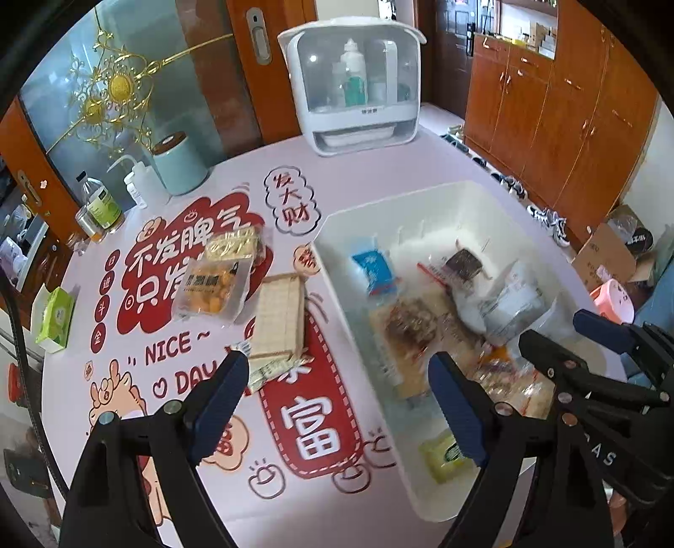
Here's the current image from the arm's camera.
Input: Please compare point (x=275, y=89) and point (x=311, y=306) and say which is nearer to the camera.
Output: point (x=311, y=306)
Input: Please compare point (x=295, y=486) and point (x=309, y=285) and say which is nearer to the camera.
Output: point (x=295, y=486)
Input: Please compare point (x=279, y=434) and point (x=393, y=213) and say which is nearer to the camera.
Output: point (x=279, y=434)
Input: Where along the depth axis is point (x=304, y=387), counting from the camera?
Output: 26.9 centimeters
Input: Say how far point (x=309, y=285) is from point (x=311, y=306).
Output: 3.2 centimeters
